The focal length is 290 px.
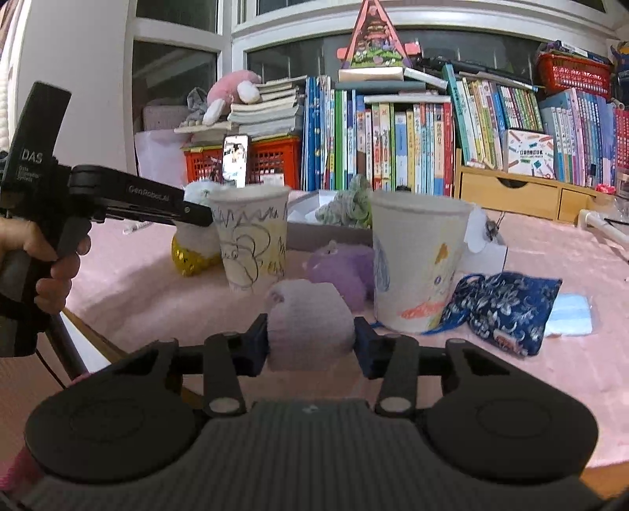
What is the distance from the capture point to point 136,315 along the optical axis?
223 mm

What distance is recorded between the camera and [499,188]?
0.509 m

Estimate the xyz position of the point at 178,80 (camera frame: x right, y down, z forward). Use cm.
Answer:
(-41.5, -52.9, 73.6)

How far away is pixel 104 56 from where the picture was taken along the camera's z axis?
18.19 inches

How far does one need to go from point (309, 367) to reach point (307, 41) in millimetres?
1023

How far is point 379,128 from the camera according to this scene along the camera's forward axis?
2.044 ft

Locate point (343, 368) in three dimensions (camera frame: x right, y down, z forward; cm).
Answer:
(1.9, 7.2, 16.6)

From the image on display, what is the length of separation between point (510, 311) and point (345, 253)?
14.0 cm

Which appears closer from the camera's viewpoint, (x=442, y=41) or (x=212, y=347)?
(x=212, y=347)

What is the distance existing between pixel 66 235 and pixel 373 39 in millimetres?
775

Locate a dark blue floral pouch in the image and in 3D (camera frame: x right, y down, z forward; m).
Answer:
(507, 311), at (0.130, 0.040, 0.159)

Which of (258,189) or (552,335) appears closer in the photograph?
(552,335)

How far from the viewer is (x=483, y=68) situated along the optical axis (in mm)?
501

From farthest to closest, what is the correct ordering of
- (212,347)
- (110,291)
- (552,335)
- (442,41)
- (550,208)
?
(442,41), (550,208), (110,291), (552,335), (212,347)

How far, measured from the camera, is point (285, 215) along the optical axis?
24.6 centimetres

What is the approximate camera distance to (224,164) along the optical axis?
2.251ft

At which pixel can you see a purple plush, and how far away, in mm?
(342, 271), 228 mm

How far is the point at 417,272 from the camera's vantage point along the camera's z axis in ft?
0.575

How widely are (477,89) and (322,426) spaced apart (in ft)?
2.376
